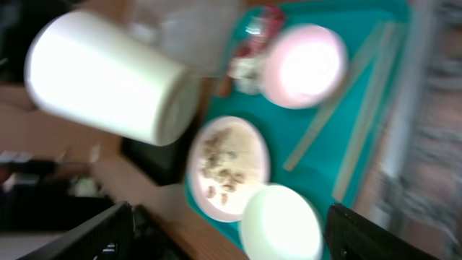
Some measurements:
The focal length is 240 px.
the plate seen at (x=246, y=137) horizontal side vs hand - Right
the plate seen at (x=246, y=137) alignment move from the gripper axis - Right 2.9 centimeters, down 11.3 centimeters
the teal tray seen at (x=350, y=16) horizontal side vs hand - Right
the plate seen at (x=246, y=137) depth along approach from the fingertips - 29.6 centimeters
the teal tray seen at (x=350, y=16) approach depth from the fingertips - 30.3 centimeters
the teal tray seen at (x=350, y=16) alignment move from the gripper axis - Right 17.4 centimeters, up 7.9 centimeters
